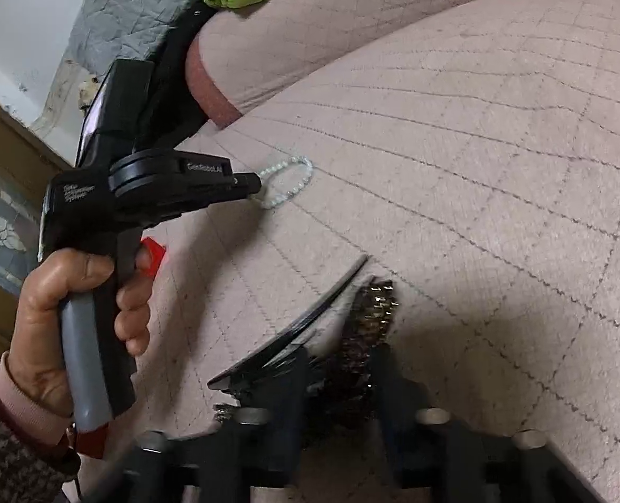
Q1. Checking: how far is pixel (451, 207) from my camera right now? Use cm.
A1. 15.3 cm

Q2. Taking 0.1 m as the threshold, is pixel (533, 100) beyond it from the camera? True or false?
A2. true

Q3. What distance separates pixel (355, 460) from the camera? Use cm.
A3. 11.0 cm

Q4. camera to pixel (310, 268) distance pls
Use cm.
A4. 19.6 cm

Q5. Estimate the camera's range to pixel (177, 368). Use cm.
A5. 22.5 cm

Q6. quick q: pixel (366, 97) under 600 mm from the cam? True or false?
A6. true

